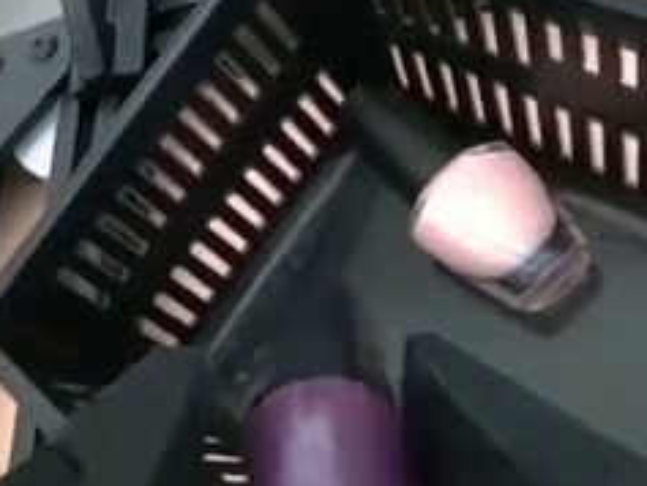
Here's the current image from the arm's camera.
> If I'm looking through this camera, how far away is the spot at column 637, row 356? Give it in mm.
Around 171 millimeters
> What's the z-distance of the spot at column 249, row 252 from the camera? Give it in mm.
Around 204 millimeters
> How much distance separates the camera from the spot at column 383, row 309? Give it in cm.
Around 19 centimeters
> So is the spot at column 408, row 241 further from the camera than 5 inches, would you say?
Yes
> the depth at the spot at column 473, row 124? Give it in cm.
Around 19 centimeters
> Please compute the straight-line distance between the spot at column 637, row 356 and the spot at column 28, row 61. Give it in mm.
Around 172 millimeters
